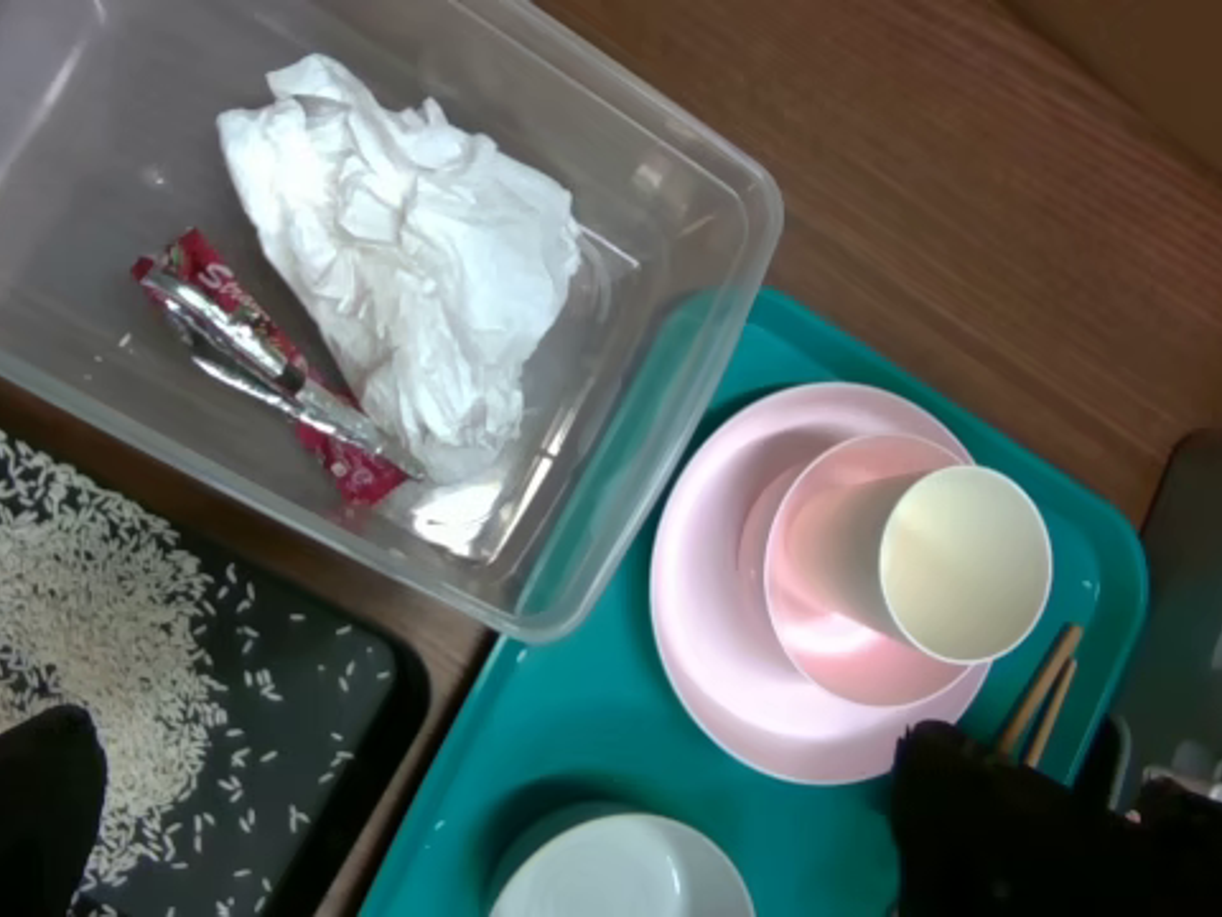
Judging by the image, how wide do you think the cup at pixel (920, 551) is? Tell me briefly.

Probably around 6.7cm.

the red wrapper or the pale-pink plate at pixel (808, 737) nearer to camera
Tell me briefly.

Should be the red wrapper.

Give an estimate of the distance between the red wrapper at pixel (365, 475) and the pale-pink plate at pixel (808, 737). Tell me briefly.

24.5cm or so.

